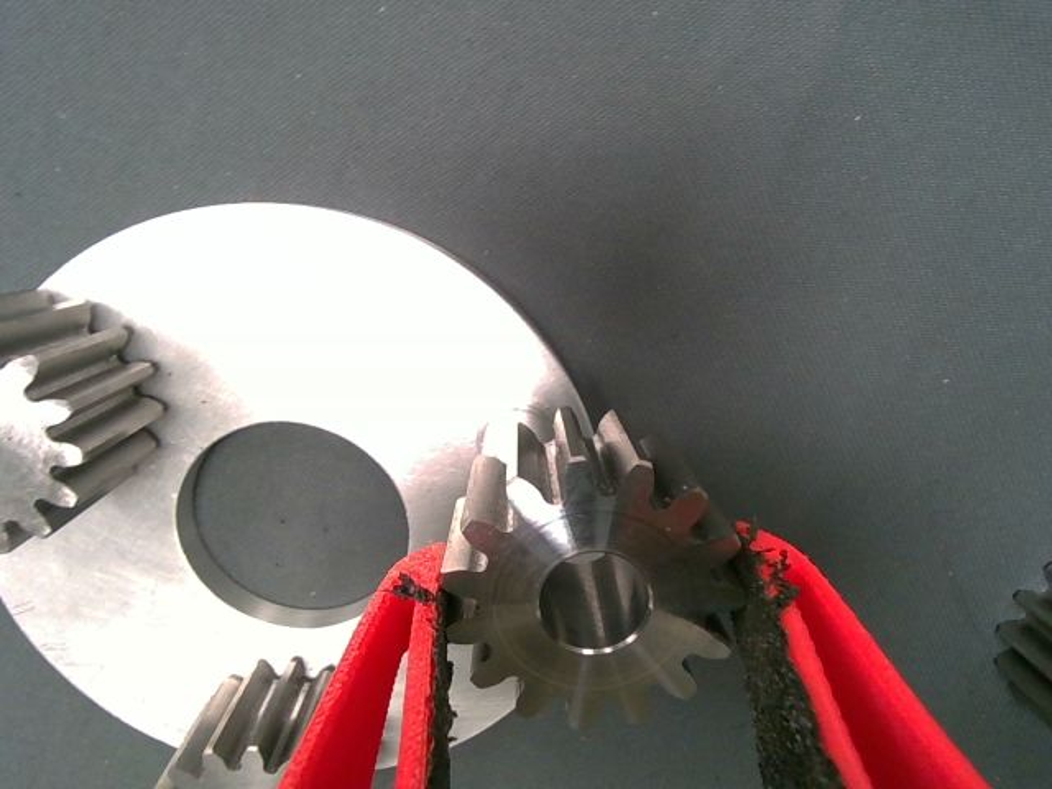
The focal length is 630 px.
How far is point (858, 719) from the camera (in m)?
0.067
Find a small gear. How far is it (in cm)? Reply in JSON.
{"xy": [612, 571], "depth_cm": 9.3}
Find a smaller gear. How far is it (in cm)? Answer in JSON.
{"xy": [239, 747], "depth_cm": 12.7}
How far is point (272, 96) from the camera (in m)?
0.118
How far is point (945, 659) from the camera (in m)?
0.163
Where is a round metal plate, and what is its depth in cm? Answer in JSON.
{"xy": [331, 321], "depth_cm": 12.3}
